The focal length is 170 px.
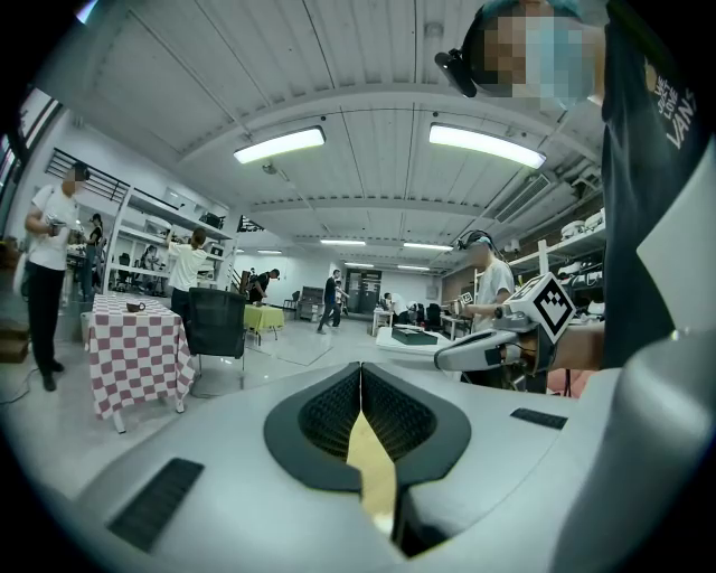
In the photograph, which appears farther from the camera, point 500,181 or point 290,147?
point 500,181

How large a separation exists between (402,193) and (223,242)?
144.07 inches

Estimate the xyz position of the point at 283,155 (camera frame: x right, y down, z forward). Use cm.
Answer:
(-112.8, -190.5, 201.7)

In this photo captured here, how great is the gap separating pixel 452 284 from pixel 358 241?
324.7 cm

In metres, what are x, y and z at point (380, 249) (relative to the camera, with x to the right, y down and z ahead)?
(0.653, -1.066, 5.131)

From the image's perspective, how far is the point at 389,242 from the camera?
4.852m

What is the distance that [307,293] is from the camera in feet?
17.488

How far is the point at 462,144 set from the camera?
1.197 meters

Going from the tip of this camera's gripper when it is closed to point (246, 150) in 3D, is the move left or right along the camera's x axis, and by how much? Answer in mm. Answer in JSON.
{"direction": "left", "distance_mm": 1345}

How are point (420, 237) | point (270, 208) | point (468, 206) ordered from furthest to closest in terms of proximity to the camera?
1. point (420, 237)
2. point (270, 208)
3. point (468, 206)

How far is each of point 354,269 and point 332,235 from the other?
1273 millimetres

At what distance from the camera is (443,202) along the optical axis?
2806 millimetres

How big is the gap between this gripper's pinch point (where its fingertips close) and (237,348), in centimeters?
169.8

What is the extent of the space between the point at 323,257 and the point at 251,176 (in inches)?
123.31

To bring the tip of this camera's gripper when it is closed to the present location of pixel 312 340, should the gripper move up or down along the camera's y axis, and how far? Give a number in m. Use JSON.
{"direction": "down", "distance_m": 1.264}

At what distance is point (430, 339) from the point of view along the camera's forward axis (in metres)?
1.130

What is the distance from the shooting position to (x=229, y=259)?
2.977 metres

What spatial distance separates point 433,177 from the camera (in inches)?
87.95

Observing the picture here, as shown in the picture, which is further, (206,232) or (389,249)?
(389,249)

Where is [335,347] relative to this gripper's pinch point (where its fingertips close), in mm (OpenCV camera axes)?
(-534, 1312, 3320)

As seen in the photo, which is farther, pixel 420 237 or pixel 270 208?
pixel 420 237

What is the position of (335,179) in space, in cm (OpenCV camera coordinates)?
(-42.1, -176.9, 259.3)

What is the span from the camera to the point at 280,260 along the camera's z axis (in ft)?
17.767

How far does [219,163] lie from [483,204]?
15.637 feet

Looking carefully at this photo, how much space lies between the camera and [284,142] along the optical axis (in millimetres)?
1408

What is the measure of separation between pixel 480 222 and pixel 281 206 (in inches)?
173.24

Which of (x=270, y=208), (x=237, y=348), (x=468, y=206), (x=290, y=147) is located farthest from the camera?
(x=270, y=208)
